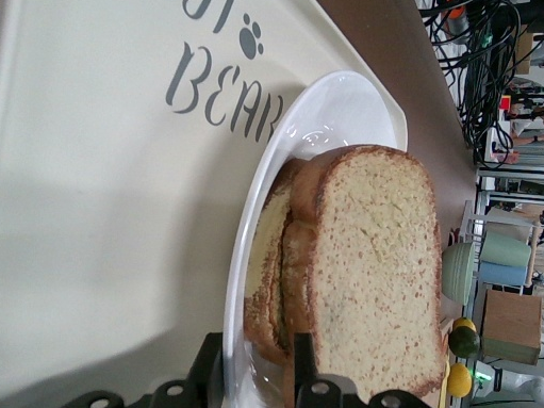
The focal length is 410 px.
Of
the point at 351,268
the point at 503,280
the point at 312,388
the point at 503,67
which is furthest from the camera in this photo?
the point at 503,280

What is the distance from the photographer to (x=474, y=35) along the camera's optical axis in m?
0.684

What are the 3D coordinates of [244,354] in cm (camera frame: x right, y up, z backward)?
(-1.2, -6.4, -17.6)

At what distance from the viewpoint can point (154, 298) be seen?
0.520ft

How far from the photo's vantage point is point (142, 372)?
157 millimetres

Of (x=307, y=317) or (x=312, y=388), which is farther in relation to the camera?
(x=307, y=317)

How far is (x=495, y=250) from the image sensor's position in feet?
3.274

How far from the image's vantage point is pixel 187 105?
163mm

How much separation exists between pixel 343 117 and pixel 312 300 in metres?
0.113

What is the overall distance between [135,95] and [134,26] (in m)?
0.023

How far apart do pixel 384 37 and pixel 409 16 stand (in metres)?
0.092

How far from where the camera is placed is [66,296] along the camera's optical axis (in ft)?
0.417

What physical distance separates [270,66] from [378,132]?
98mm

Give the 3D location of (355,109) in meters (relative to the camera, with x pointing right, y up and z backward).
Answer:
(0.049, 0.055, -0.239)

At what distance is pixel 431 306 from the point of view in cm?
23.8

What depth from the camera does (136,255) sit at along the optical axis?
149 mm

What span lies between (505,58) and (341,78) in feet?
3.071

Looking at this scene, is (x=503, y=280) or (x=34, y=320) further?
(x=503, y=280)

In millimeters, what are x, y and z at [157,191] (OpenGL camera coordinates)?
(-43, 5, -154)

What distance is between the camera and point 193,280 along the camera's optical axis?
17.7cm

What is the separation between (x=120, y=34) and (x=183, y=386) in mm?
111

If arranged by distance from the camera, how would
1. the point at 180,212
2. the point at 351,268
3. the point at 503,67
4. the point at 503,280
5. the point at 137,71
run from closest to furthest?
the point at 137,71 < the point at 180,212 < the point at 351,268 < the point at 503,67 < the point at 503,280

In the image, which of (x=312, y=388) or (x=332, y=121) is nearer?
(x=312, y=388)
